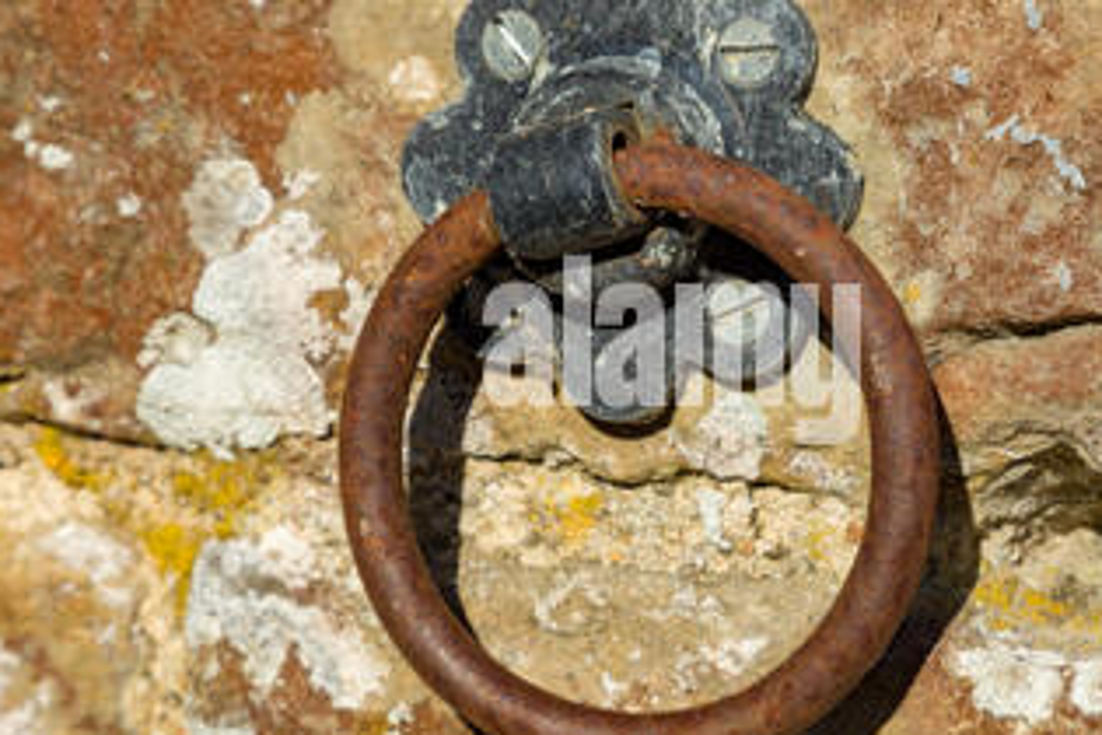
The depth at the dark metal backplate near (634, 68) is 0.416 m.
